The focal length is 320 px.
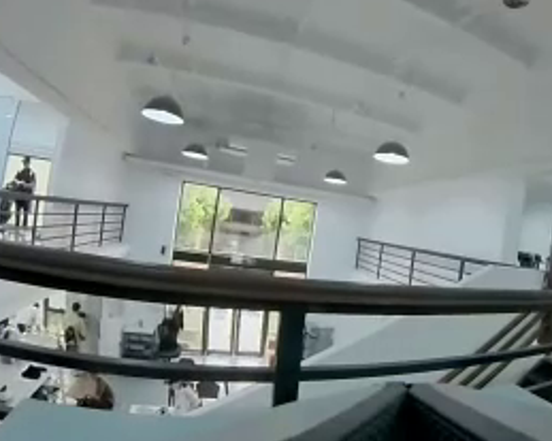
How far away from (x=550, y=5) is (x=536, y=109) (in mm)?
1479

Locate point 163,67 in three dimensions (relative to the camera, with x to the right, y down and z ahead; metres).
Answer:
(-1.852, -2.320, 4.960)

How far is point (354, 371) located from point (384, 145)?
3.992m

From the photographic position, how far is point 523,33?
256.4cm

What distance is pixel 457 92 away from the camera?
13.974ft

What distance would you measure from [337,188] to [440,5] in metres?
3.842

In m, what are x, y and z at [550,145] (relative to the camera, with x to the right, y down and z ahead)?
(3.193, -0.961, 2.824)

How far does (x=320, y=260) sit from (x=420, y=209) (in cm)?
209.9

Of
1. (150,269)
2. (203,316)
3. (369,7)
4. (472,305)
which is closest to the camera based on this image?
(150,269)

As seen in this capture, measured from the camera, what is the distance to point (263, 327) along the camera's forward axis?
7119 mm

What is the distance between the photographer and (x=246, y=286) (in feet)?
2.314

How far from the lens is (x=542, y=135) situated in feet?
9.717

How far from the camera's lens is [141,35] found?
452.3 centimetres

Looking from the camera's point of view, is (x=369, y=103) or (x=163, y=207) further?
(x=163, y=207)

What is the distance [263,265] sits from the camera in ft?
20.939

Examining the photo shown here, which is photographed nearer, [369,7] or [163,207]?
[369,7]

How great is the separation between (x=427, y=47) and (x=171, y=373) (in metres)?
4.363

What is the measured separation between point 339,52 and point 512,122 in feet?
8.588

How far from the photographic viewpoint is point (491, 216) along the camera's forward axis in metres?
3.760

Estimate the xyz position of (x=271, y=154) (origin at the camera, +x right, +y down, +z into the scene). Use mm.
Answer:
(-111, -1285, 6400)

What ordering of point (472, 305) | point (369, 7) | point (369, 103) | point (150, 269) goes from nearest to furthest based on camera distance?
point (150, 269)
point (472, 305)
point (369, 7)
point (369, 103)

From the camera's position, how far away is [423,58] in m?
3.777
